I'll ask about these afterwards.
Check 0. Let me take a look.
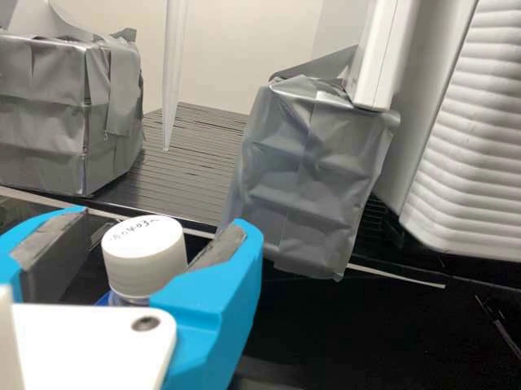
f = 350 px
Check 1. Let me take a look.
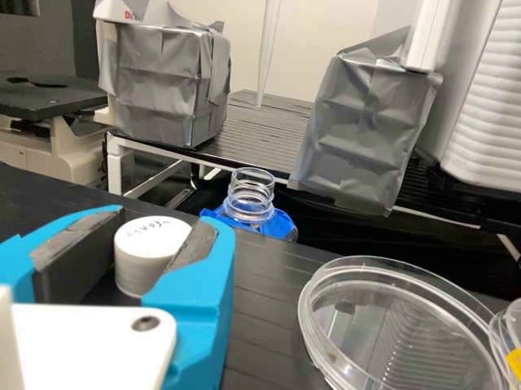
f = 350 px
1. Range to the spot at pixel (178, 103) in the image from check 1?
352 millimeters
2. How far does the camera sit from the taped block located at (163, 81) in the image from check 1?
349 millimeters
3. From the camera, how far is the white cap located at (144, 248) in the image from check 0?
168 millimeters
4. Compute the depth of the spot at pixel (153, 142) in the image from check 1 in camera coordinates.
377 millimeters
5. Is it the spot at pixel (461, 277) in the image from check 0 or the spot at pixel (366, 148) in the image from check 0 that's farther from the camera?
the spot at pixel (461, 277) in the image from check 0
